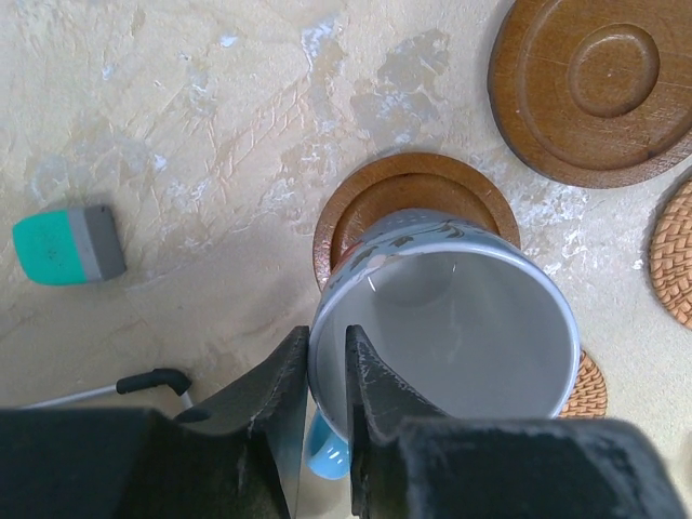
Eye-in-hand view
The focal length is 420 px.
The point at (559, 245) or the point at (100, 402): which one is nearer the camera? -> The point at (559, 245).
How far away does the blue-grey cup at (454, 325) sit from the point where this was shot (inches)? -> Approx. 7.7 inches.
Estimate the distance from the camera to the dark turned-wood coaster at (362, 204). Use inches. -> Approx. 8.7 inches.
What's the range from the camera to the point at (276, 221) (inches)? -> Approx. 9.4 inches.
